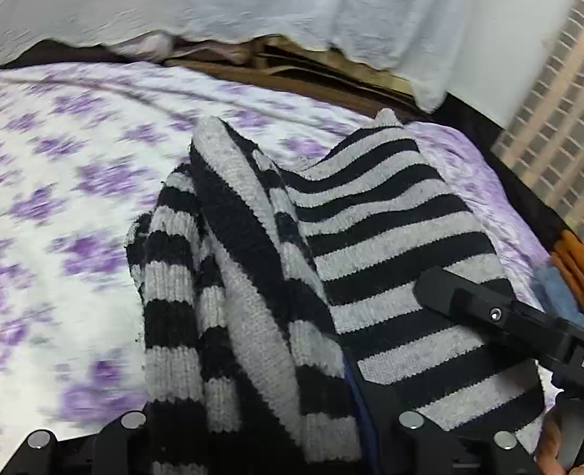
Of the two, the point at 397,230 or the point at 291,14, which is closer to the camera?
the point at 397,230

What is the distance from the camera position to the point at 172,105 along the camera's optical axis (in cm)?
37.5

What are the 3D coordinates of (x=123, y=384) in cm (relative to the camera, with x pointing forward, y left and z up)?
(12.6, 7.8, -6.6)

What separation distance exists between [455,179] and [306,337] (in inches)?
22.33

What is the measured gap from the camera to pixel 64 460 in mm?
55

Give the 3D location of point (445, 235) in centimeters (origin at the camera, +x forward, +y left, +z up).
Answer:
(15.0, -7.5, 0.3)

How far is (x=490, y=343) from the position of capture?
12.3 centimetres

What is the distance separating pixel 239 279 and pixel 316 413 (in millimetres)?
43

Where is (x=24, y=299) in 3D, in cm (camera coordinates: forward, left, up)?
(13.3, 14.5, -2.9)

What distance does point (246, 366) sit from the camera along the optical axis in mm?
83

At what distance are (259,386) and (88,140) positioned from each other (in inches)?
12.12

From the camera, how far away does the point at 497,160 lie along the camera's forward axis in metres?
0.700

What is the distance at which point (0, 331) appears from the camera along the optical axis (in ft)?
0.371

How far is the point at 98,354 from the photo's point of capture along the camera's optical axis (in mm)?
131

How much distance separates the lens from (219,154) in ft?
0.388

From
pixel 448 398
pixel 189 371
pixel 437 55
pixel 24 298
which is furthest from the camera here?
pixel 437 55

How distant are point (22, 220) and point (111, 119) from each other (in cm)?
20.0

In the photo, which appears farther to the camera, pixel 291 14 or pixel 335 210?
pixel 291 14

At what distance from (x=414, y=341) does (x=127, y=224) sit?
7.33 inches

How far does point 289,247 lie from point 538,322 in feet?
0.357

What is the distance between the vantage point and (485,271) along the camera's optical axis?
13.4 centimetres

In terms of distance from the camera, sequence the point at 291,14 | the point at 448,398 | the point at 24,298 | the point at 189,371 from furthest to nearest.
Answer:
the point at 291,14, the point at 24,298, the point at 448,398, the point at 189,371
